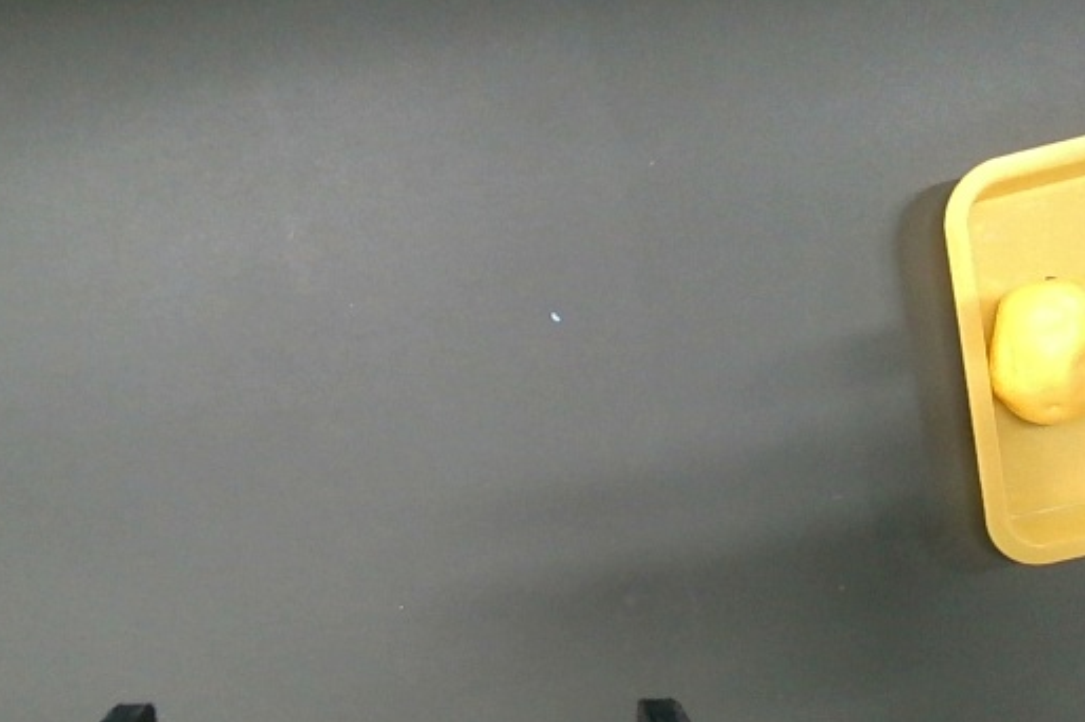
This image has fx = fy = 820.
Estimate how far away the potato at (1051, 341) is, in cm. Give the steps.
Real span ≈ 9.0 cm
Edges: (1037, 425), (1062, 279)
Span in the image = sqrt((1062 - 1037)^2 + (425 - 279)^2) = 148 px
Distance from the camera = focal length * real span / span in the image = 820 * 9.0 / 148 = 49.9 cm
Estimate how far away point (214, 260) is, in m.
0.54
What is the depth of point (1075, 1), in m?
0.51
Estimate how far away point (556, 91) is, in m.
0.52
